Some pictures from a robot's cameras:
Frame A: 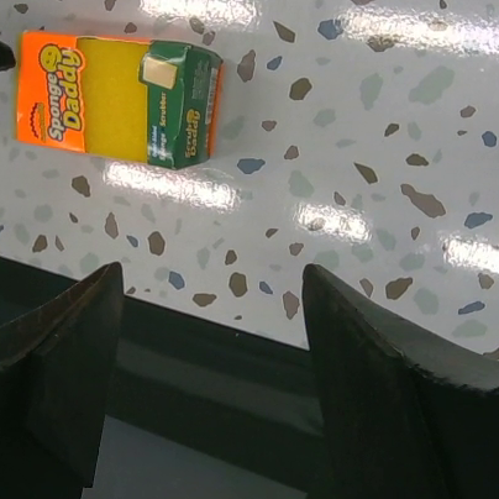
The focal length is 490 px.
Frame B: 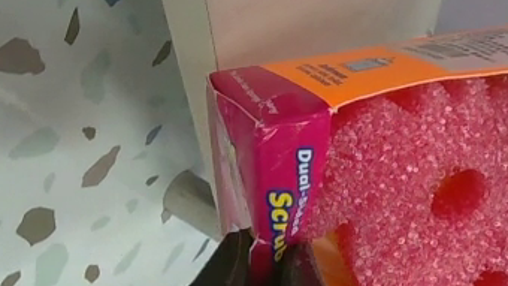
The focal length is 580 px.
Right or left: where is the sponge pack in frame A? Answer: left
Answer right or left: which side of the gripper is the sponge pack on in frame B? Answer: right
